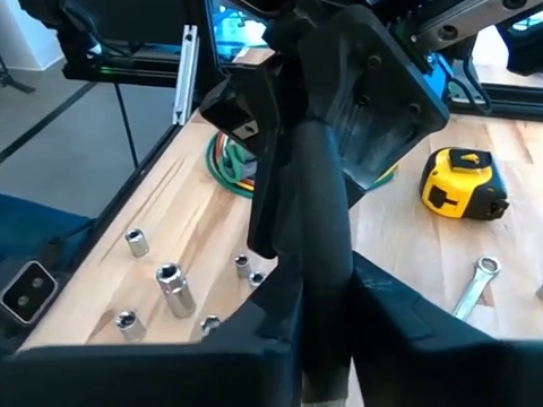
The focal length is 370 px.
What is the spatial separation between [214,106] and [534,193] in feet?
1.325

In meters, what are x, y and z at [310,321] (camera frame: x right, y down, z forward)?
(0.009, 0.027, 0.084)

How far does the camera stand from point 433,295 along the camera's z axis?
331 mm

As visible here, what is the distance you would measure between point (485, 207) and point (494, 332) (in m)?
0.135

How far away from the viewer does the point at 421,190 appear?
421 millimetres

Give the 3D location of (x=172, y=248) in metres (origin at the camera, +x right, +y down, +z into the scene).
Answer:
(-0.103, 0.047, 0.387)

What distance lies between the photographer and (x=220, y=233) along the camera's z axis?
0.399 m

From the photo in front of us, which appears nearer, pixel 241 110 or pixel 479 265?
pixel 241 110

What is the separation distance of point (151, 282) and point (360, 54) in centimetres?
29.8

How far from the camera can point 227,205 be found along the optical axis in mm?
428

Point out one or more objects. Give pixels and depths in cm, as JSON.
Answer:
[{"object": "silver wrench", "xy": [476, 284], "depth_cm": 33.4}, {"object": "yellow tape measure", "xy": [462, 182], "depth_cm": 37.6}]

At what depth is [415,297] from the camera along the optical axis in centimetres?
7.3

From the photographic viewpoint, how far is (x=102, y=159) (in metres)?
1.886

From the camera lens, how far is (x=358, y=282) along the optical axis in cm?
8.4

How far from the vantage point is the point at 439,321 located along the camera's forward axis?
0.063m

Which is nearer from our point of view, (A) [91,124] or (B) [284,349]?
(B) [284,349]

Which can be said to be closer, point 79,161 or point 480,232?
point 480,232

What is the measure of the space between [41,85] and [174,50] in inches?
88.70
